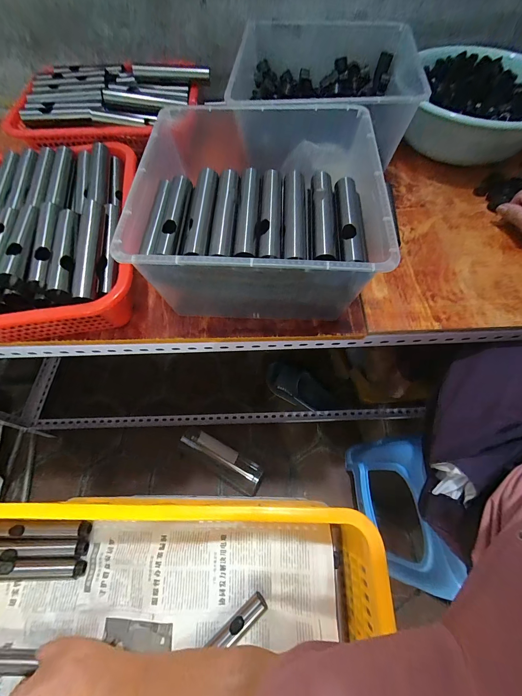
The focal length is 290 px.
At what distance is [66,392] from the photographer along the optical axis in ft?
3.189

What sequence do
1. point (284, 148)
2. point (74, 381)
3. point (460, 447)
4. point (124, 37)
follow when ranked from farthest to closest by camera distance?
point (74, 381) > point (124, 37) > point (284, 148) > point (460, 447)

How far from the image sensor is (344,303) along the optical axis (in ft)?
1.252

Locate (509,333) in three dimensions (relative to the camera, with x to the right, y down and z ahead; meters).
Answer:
(0.368, -0.022, 0.426)

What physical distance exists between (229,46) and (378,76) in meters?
0.310

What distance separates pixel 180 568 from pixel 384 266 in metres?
0.512

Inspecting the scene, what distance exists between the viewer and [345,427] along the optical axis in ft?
3.535

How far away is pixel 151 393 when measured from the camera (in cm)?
106.9

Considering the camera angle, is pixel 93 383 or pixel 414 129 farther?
pixel 93 383

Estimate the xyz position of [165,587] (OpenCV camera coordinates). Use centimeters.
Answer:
(-14.5, 36.3, 43.6)

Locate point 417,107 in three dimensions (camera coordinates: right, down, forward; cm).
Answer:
(23.4, -35.9, 42.9)

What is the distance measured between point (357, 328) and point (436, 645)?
32.8 cm

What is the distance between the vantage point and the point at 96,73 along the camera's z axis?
0.559 m

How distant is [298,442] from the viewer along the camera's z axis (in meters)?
1.040

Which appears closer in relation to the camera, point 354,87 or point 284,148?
point 284,148

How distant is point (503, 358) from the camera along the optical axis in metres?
0.457

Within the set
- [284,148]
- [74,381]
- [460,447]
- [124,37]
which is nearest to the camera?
[460,447]

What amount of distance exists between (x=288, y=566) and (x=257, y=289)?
1.375 feet

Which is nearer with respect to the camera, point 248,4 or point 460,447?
point 460,447

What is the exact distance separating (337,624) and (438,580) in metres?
0.271

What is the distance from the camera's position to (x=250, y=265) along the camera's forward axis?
0.962 feet

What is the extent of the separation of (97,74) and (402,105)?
22.48 inches

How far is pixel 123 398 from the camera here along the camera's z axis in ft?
3.437
